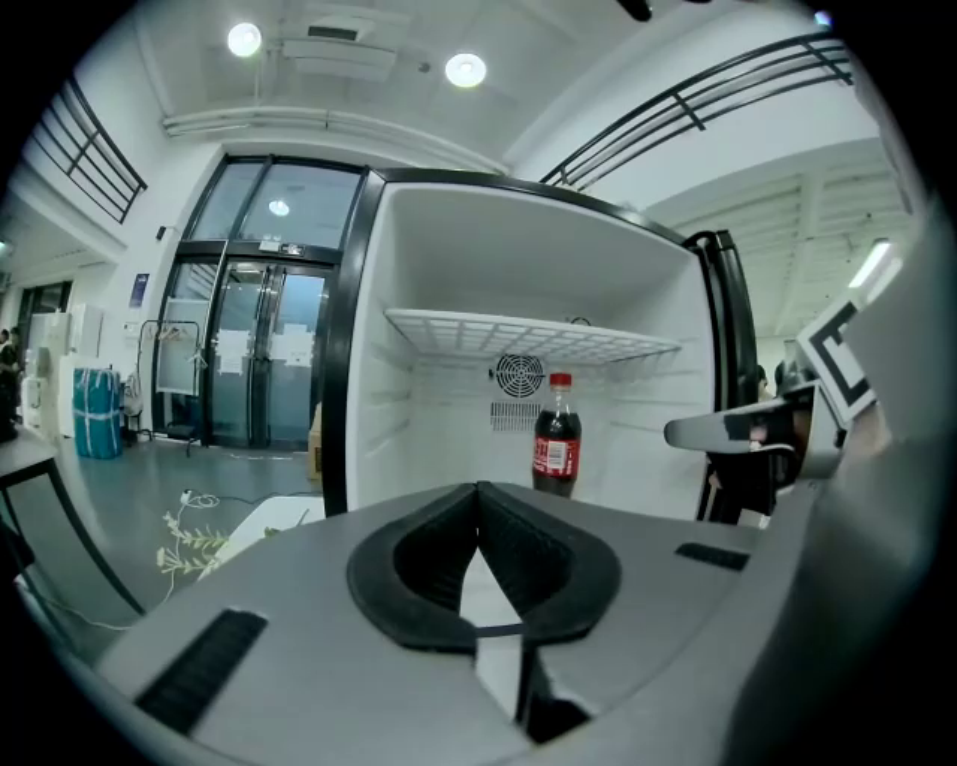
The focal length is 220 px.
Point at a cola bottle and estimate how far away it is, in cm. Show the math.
Pixel: (557, 427)
Endpoints: (536, 433), (581, 436)
Apparent size = √((581 − 536)² + (436 − 433)²) = 45 px
Real size ≈ 5.7 cm
Distance = focal length × real size / apparent size = 220 × 5.7 / 45 = 27.9 cm
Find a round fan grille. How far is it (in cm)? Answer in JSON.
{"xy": [519, 376], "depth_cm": 37.1}
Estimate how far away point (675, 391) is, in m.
0.243
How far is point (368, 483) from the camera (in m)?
0.176
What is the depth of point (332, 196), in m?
2.397
